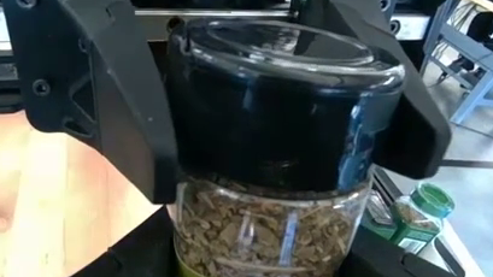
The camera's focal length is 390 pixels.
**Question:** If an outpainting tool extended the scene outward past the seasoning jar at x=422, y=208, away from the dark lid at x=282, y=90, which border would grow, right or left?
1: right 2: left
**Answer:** 1

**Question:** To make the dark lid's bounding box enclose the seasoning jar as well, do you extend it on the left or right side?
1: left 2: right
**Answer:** 2

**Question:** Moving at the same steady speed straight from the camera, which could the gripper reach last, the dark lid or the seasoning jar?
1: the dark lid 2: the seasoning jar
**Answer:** 2

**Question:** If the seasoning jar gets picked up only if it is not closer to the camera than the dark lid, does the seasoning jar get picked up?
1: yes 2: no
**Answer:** 1

